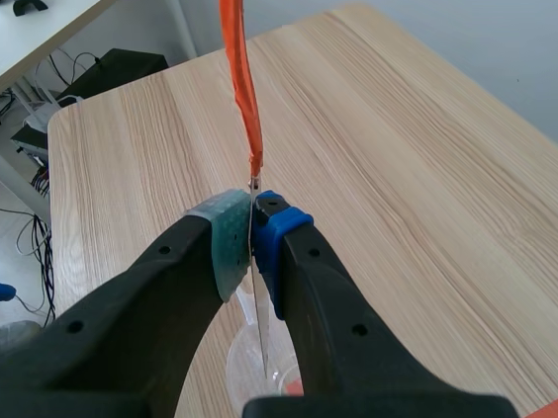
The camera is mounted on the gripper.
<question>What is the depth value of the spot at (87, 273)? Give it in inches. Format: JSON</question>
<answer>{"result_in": 17.7}</answer>
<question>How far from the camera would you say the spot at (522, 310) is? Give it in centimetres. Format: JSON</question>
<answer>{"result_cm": 34.8}</answer>
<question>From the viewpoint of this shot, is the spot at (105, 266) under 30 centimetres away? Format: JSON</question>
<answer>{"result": false}</answer>
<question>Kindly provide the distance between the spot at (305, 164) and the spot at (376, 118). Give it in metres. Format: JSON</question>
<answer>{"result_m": 0.123}</answer>
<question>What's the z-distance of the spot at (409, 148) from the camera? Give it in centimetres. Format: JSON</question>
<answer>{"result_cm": 48.1}</answer>
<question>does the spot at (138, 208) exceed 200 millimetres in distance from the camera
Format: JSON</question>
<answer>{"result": true}</answer>
